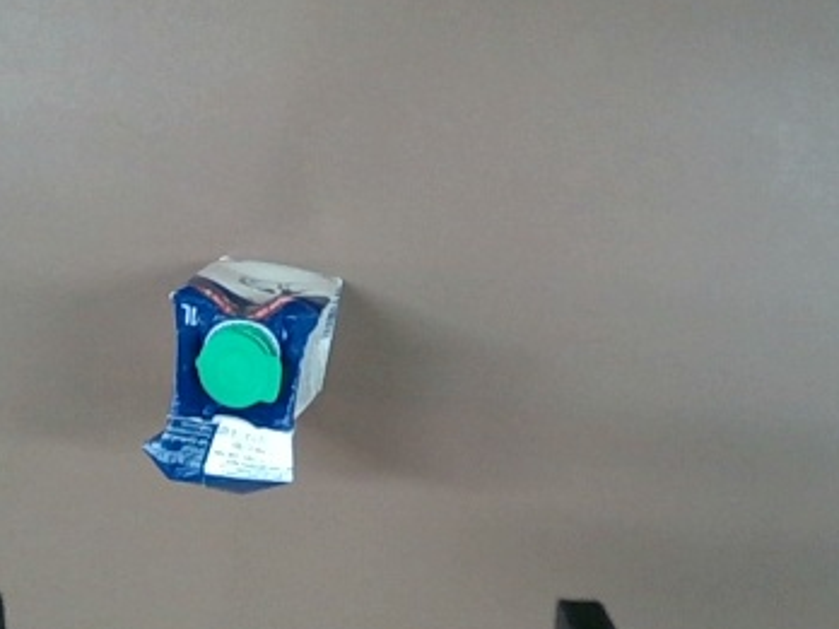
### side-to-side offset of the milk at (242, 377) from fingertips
For the milk at (242, 377): 29 mm to the left.

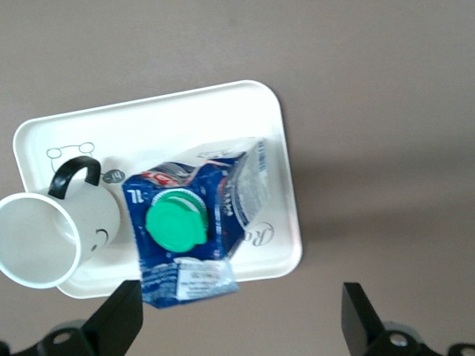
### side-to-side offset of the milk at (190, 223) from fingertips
For the milk at (190, 223): 27 mm to the left.

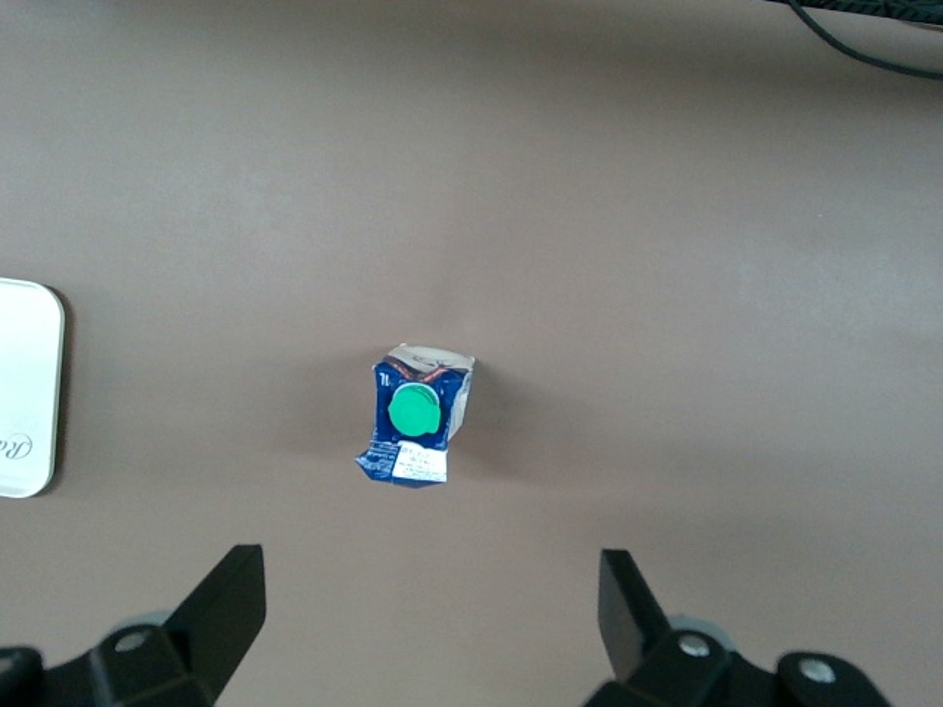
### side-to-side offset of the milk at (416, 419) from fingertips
For the milk at (416, 419): 25 mm to the left.

